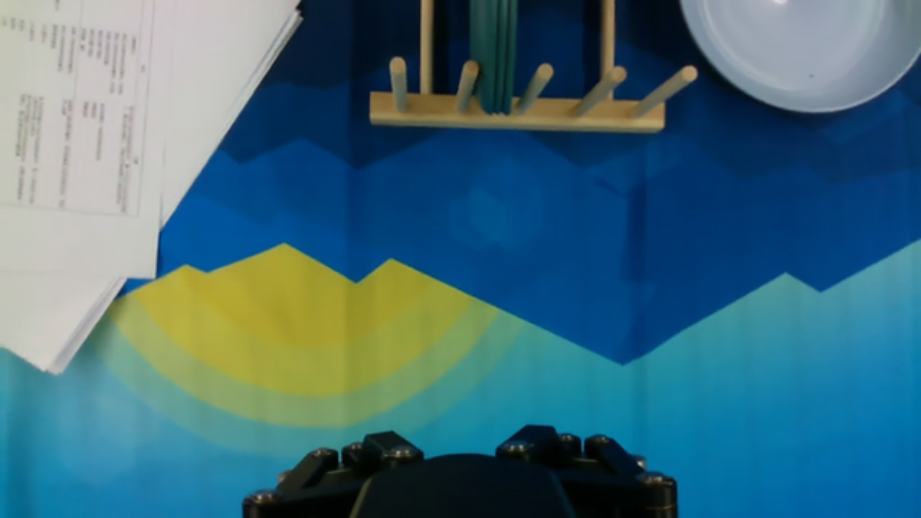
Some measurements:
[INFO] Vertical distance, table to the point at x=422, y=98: 18 mm.
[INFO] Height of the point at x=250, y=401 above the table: 0 mm.
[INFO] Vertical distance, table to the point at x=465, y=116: 19 mm.
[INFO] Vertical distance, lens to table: 470 mm.
